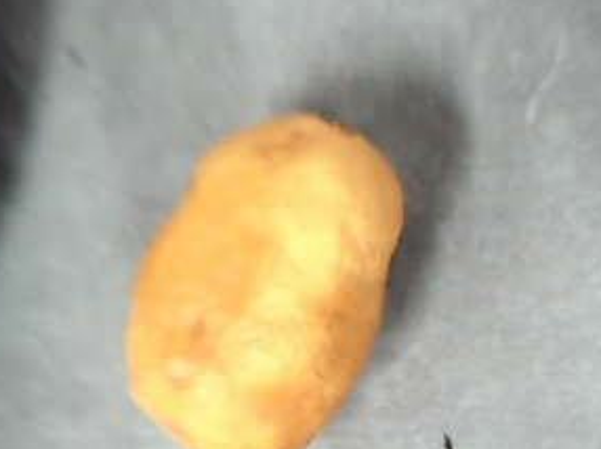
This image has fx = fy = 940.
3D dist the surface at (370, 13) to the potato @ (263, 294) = 9.1 centimetres
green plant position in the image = not visible
